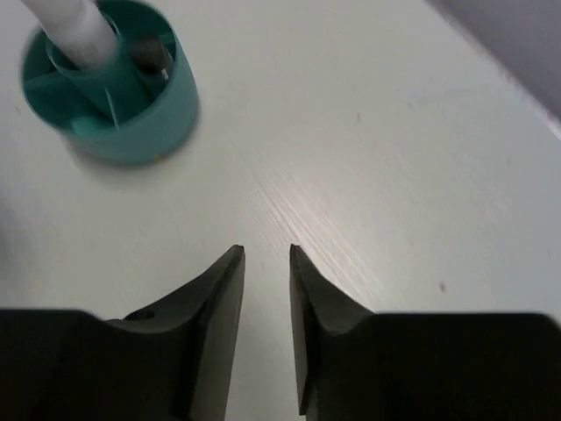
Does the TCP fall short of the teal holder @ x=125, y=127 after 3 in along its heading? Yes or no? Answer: yes
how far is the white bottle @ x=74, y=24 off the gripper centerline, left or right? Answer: It comes to 14.6 cm to the left.
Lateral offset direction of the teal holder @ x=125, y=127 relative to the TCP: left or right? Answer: Left, I think.
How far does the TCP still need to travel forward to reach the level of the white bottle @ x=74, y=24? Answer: Approximately 18.4 cm.
